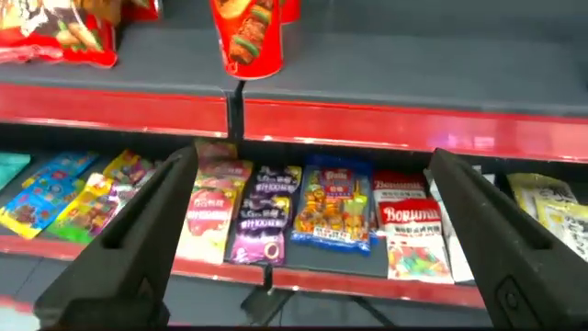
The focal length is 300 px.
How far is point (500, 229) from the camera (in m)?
0.083
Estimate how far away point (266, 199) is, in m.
0.666
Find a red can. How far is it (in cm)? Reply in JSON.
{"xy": [248, 21], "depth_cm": 25.8}
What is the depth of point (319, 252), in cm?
59.4
